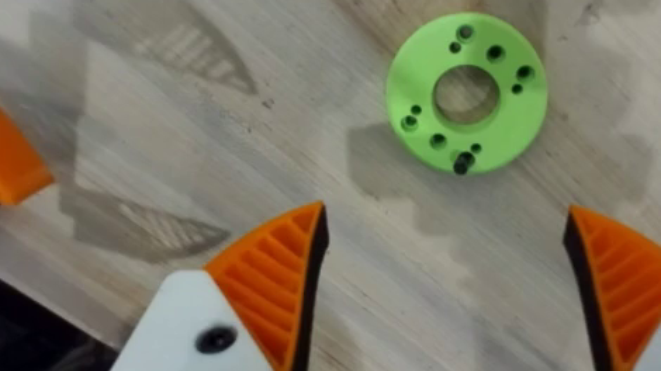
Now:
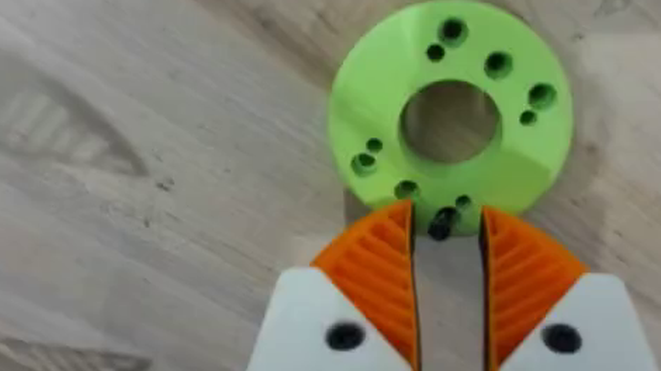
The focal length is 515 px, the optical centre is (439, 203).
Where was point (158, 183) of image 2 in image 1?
[263, 101]
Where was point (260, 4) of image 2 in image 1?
out of view
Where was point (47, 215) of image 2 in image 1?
[180, 115]
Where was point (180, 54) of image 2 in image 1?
[296, 14]
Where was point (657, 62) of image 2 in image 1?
[614, 62]
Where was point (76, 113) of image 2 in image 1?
[217, 45]
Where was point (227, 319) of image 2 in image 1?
[291, 209]
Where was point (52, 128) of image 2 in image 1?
[199, 53]
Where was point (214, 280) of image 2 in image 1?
[288, 178]
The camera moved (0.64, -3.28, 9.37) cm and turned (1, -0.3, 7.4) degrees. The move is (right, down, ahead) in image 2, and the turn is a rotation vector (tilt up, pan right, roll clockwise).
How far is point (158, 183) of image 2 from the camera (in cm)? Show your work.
In image 1: (263, 101)
Lens distortion: small
Without the rotation = (263, 101) rotated by (-1, 0.3, -7.4) degrees = (255, 134)
Parallax in x = 255 - 158 = 97 px
Pixels from centre = 255 - 439 = -184 px
Depth = (focal length × move right - pixels from centre × move ahead) / parallax = (515 × 0.64 - (-184) × 9.37) / 97 = (329.6 - (-1724.08)) / 97 = 2053.68 / 97 = 21.2 cm
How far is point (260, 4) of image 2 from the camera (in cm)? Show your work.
In image 1: out of view, so can't triangulate
Depth by eye ≈ 18.3 cm
